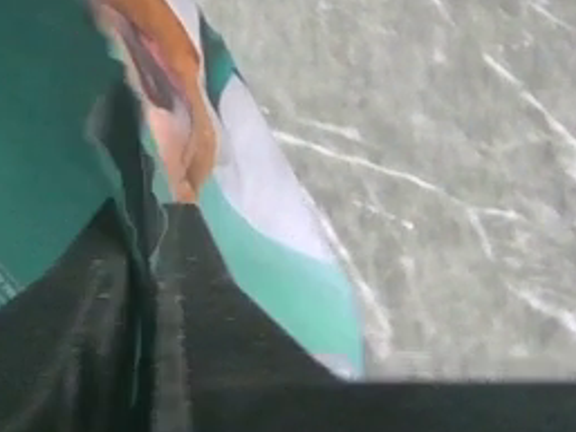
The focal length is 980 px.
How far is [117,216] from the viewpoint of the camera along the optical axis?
0.434 feet

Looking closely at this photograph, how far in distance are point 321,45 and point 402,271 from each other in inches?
4.88

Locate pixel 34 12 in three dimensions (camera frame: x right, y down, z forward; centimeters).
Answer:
(-3.7, -3.0, 13.6)

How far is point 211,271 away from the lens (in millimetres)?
112

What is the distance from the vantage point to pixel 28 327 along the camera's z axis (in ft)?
0.30

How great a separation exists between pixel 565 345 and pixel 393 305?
9.7 centimetres

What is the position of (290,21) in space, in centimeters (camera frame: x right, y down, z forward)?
(0.0, -10.2, 50.4)

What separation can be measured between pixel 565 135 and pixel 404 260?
0.12 m

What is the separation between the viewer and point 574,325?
0.54 metres

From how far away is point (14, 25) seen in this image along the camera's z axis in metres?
0.14

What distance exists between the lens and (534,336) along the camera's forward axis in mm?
534

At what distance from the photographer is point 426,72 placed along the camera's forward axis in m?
0.52

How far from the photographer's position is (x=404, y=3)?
1.713ft

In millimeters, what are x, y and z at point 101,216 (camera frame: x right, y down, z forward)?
(-26, 0, 132)

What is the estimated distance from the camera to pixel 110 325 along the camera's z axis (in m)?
0.10
